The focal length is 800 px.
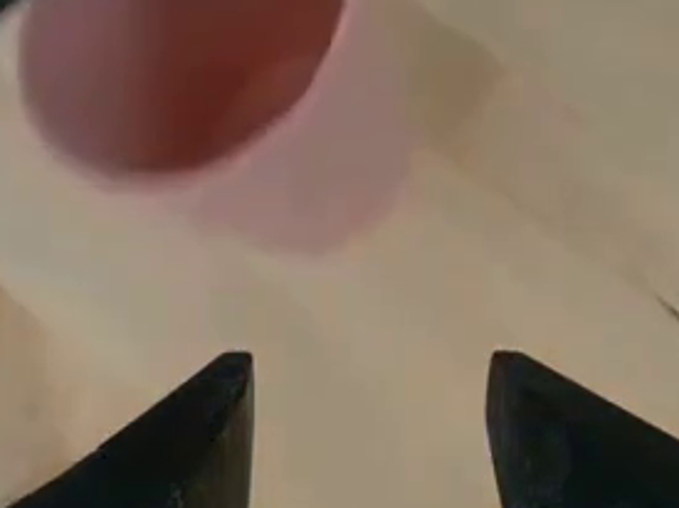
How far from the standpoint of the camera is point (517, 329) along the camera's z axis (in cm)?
35.9

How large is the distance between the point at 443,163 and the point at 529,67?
5.5 centimetres

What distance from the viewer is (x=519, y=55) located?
35.1 cm

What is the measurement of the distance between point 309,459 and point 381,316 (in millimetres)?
79

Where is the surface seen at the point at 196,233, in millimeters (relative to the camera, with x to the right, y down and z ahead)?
(-71, -10, 392)

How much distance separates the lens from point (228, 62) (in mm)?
251

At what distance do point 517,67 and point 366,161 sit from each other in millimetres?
77

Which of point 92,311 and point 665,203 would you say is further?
point 92,311

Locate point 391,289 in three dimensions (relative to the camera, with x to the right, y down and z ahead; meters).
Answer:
(0.023, 0.016, 0.371)

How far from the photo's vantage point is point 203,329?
39.5cm

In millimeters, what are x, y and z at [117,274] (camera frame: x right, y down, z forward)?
(-114, 11, 404)

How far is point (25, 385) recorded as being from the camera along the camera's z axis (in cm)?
42.1

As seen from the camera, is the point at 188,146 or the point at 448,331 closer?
the point at 188,146

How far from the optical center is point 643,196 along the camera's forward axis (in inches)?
13.51

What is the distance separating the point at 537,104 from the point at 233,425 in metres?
0.295

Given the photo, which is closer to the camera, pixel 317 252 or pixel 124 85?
pixel 124 85

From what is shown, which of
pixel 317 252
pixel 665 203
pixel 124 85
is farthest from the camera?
pixel 317 252

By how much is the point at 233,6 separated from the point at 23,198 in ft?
0.739

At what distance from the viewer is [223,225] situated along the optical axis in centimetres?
38.8

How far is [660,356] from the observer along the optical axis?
13.63 inches

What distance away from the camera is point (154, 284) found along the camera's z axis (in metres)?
0.399

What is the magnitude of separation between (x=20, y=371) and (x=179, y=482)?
39.0 centimetres

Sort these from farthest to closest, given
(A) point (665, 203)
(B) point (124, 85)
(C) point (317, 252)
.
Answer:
(C) point (317, 252) > (A) point (665, 203) > (B) point (124, 85)
